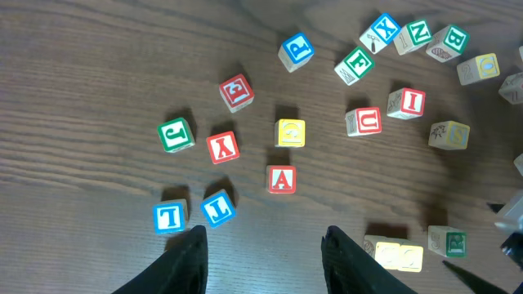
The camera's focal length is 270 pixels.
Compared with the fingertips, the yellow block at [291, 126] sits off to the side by 3.2 cm right.
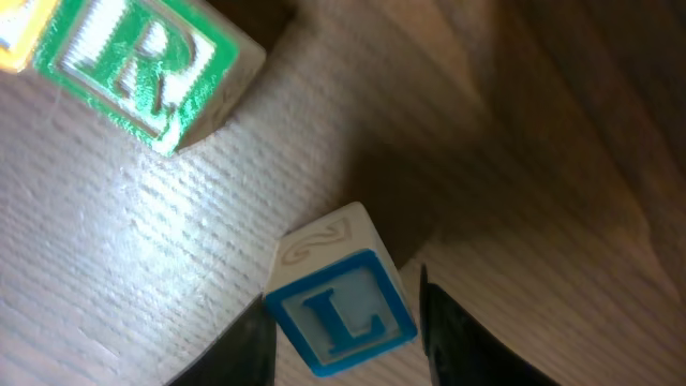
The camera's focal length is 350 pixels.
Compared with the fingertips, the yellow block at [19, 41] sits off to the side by 5.9 cm left.
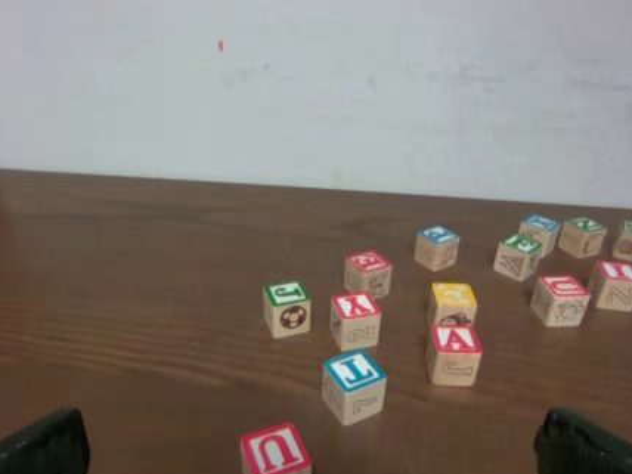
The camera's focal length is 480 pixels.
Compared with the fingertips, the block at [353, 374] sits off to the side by 2.8 cm right.
